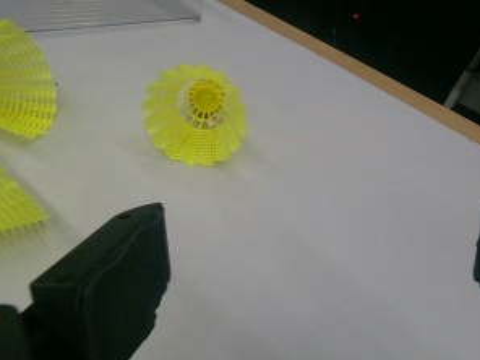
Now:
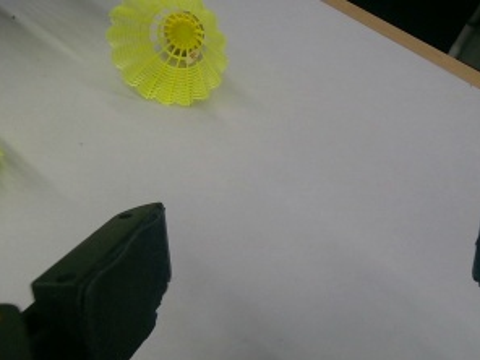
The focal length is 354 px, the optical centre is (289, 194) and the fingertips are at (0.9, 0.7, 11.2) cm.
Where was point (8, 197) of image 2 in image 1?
[51, 255]
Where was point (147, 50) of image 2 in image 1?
[174, 115]
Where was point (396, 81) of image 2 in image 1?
[398, 138]
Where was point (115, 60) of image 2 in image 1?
[147, 126]
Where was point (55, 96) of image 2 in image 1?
[94, 160]
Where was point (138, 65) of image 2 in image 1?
[166, 129]
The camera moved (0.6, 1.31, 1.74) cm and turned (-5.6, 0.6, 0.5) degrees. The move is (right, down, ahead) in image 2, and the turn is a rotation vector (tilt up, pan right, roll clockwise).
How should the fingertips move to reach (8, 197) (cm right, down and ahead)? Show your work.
Same point in image 1: (51, 255)
Lens distortion: small
Corrected for the turn = (51, 255) rotated by (5.6, -0.6, -0.5) degrees = (49, 222)
Disparity in x = 49 − 8 = 41 px
Pixels from centre = 49 − 289 = -240 px
Depth = (focal length × move right − pixels from centre × move ahead) ÷ disparity = (354 × 0.6 − (-240) × 1.74) ÷ 41 = (212.4 − (-417.6)) ÷ 41 = 630 ÷ 41 = 15.4 cm
Right of the camera ≈ -12.4 cm
Down from the camera ≈ 0.1 cm
From the fingertips = (right, down, depth) − fingertips = (-12.4, 0.1, 15.4) − (0.9, 0.7, 11.2) = (-13.3, -0.6, 4.2) cm
Between the fingers? no
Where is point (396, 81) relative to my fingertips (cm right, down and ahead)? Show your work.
Same point in image 1: (398, 138)
Lens distortion: small
Corrected for the turn = (398, 138) rotated by (5.6, -0.6, -0.5) degrees = (396, 101)
Disparity in y = 101 − 81 = 20 px
Pixels from centre = 101 − 194 = -93 px
Depth = (focal length × move down − pixels from centre × move ahead) ÷ disparity = (354 × 1.31 − (-93) × 1.74) ÷ 20 = (463.74 − (-161.82)) ÷ 20 = 625.56 ÷ 20 = 31.3 cm
Right of the camera = (x − centre x) × depth ÷ focal length = (396 − 289) × 31.3 ÷ 354 = 9.5 cm
Down from the camera = (y − centre y) × depth ÷ focal length = (81 − 194) × 31.3 ÷ 354 = -10.0 cm
From the fingertips = (right, down, depth) − fingertips = (9.5, -10.0, 31.3) − (0.9, 0.7, 11.2) = (8.6, -10.7, 20.1) cm
Between the fingers? no
